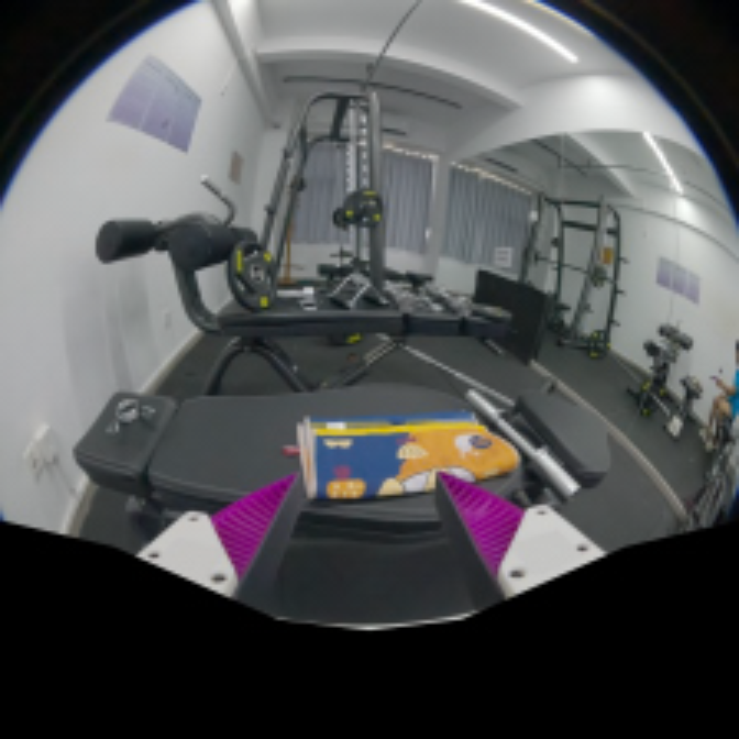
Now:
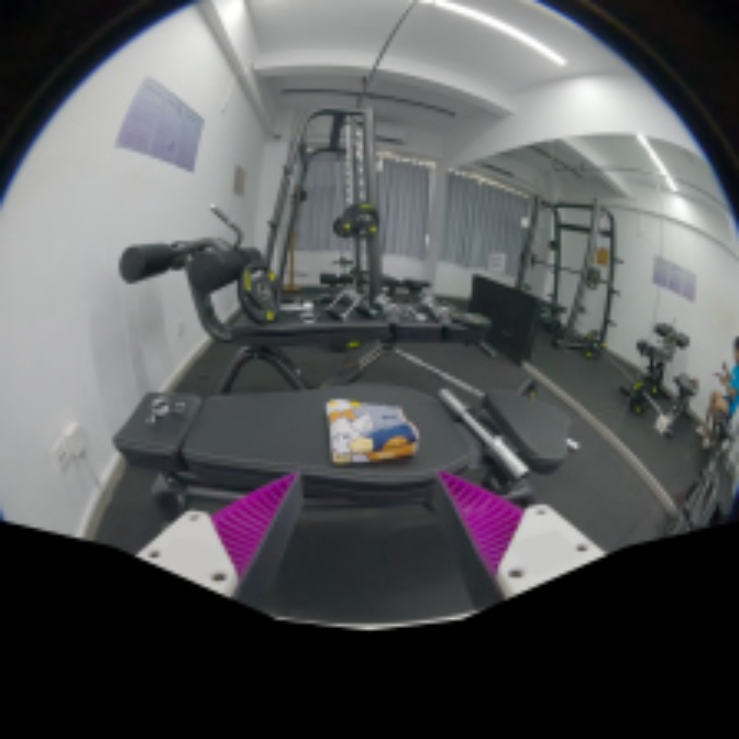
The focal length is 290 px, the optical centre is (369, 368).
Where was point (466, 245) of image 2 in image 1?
[468, 241]
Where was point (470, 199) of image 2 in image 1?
[472, 194]
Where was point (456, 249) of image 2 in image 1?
[457, 244]
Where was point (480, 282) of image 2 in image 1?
[485, 277]
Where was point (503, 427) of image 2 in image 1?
[544, 436]
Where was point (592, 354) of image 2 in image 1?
[597, 354]
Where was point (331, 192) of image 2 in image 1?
[331, 183]
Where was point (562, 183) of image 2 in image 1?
[566, 180]
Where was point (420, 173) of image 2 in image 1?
[423, 166]
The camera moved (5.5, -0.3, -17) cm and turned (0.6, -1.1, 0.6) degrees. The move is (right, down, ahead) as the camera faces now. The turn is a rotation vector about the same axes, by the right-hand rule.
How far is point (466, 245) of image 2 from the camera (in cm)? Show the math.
Same point in image 1: (468, 241)
Lens distortion: too large to triangulate
Depth ≈ 502.5 cm
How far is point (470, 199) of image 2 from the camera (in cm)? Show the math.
Same point in image 1: (472, 194)
Lens distortion: too large to triangulate
Depth ≈ 461.2 cm
